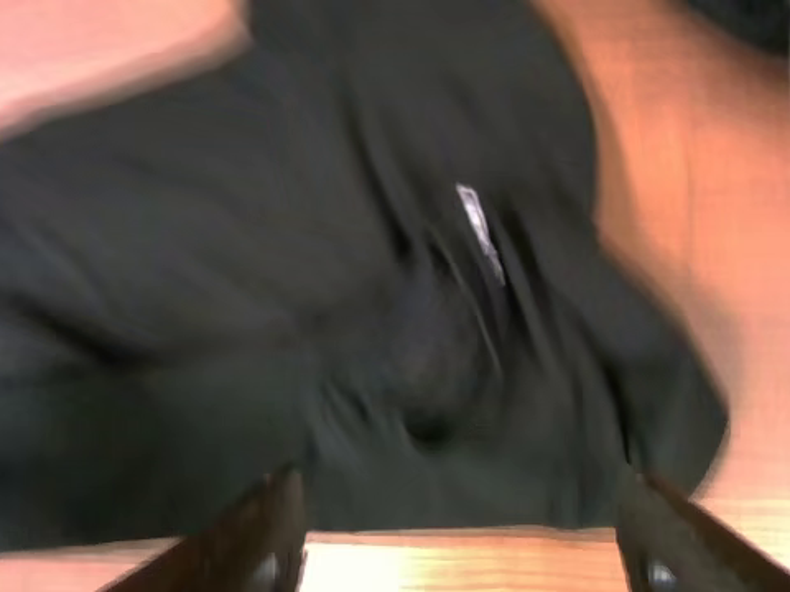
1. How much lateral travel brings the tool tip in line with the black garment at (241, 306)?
14.7 cm left.
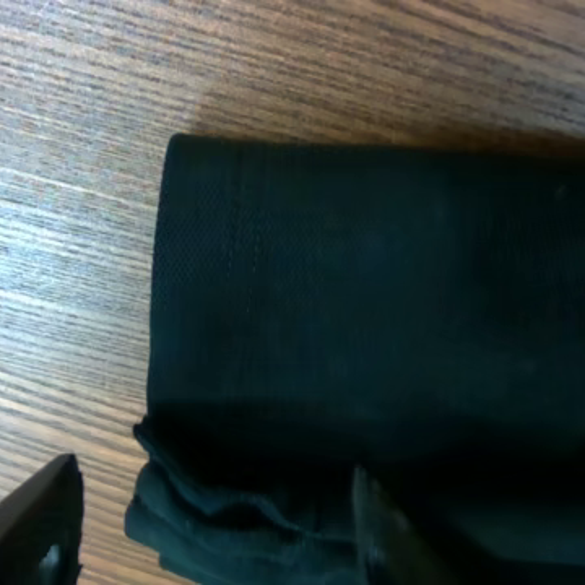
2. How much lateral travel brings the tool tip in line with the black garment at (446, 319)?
5.0 cm right.
